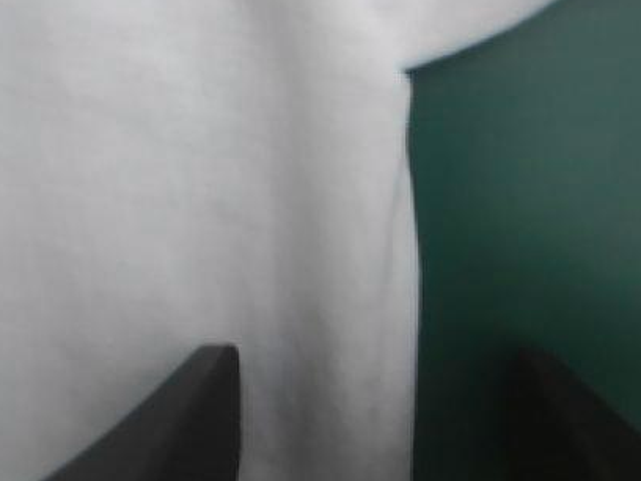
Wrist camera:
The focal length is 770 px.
Operator: What's the depth to the spot at pixel (501, 423)? Tell me briefly.
Robot: That's 0.13 metres.
Operator: What's the spatial distance between the spot at pixel (417, 275) and the spot at pixel (21, 71)? Tell me briefly.
Robot: About 0.07 metres.
Operator: What is the distance between the camera and the spot at pixel (489, 417)? Tell me briefly.
Robot: Close to 0.13 metres.
Operator: How far does the camera sit from the spot at pixel (417, 275)? Tell me briefly.
Robot: That's 0.12 metres.
Operator: depth from camera for the spot at pixel (536, 343)
Tell me briefly.
Robot: The spot at pixel (536, 343) sits about 0.12 metres away.
